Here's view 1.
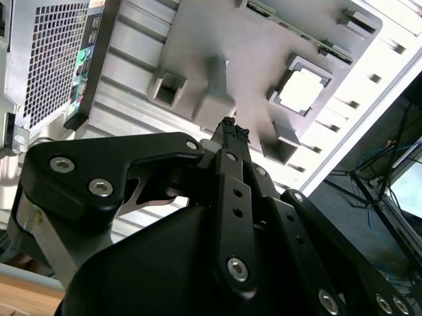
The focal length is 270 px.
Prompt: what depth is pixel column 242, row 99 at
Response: about 35.2cm

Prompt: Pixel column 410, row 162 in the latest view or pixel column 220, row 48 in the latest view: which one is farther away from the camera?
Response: pixel column 410, row 162 in the latest view

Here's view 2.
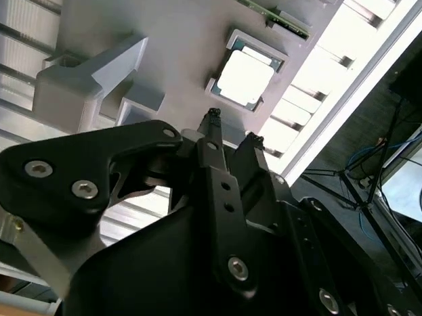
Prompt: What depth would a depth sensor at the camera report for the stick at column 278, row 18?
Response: about 20.7cm

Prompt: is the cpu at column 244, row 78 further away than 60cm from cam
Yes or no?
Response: no

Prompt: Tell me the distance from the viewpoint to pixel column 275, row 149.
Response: about 31.6cm

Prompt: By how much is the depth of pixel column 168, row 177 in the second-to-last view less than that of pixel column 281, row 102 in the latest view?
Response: 17.4cm

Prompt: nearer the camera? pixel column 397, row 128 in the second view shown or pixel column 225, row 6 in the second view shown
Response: pixel column 225, row 6 in the second view shown

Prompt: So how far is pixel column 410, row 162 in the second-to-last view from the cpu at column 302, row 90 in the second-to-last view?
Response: about 119.9cm

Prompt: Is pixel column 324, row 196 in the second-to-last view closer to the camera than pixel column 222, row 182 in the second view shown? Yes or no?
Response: no

